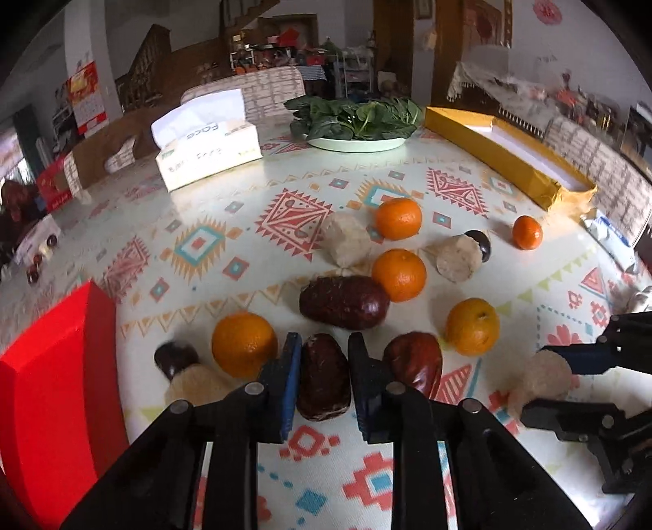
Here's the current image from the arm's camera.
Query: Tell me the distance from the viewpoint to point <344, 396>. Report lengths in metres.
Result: Around 0.099 metres.
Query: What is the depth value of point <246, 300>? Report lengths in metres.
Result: I'd estimate 0.165 metres.
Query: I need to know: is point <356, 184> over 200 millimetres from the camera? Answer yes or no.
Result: Yes.
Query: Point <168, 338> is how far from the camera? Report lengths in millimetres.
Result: 146 millimetres, roughly.
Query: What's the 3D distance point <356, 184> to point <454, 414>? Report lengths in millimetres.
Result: Around 240 millimetres.
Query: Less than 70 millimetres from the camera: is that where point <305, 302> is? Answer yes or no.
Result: No.
